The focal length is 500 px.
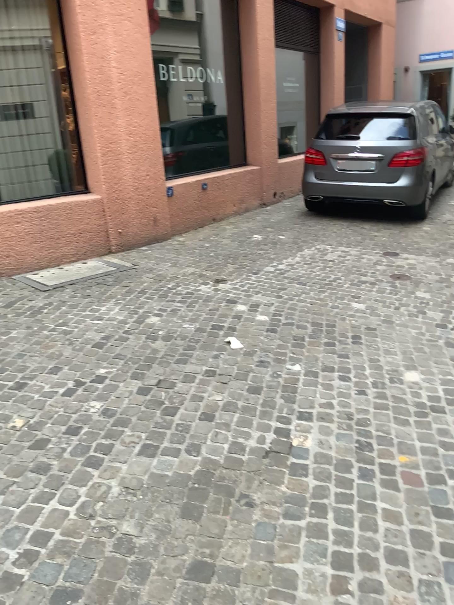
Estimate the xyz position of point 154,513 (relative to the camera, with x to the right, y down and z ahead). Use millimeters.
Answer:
(-290, 872, 2021)

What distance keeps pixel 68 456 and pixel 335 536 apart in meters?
1.23

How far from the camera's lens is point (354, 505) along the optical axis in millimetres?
2082

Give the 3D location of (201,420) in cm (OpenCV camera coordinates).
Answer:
(-13, 65, 262)

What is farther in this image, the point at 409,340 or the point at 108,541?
the point at 409,340

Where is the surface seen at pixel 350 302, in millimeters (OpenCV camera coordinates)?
(1034, 55, 4195)

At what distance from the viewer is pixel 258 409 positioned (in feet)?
8.95

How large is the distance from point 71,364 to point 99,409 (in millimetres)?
564

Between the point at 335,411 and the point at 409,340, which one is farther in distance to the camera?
the point at 409,340

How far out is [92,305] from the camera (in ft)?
13.3

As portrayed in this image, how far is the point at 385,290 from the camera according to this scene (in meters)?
4.44

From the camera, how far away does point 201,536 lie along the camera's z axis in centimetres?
192

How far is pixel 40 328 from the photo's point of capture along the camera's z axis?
362cm

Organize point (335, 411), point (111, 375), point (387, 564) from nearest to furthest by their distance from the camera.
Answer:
point (387, 564) < point (335, 411) < point (111, 375)

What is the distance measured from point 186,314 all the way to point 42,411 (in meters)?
1.51

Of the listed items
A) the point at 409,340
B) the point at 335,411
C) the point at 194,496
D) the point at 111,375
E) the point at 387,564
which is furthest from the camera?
the point at 409,340

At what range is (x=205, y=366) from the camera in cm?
316

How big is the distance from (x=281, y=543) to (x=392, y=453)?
795 mm

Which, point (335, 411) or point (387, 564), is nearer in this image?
point (387, 564)

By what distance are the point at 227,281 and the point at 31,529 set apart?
3.01 meters

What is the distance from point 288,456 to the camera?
2.37 meters

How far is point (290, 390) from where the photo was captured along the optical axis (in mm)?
2920

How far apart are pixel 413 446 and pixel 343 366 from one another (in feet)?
2.64
